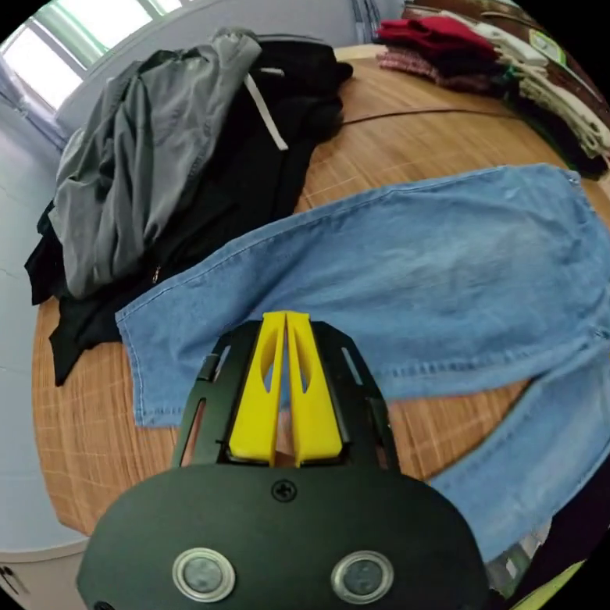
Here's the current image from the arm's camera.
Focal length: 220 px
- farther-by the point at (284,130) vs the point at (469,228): 5.9 cm
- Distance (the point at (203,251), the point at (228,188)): 9.7 cm
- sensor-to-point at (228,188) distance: 26.7 cm
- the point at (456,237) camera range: 23.0 cm
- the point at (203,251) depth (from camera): 25.0 cm
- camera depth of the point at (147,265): 27.1 cm
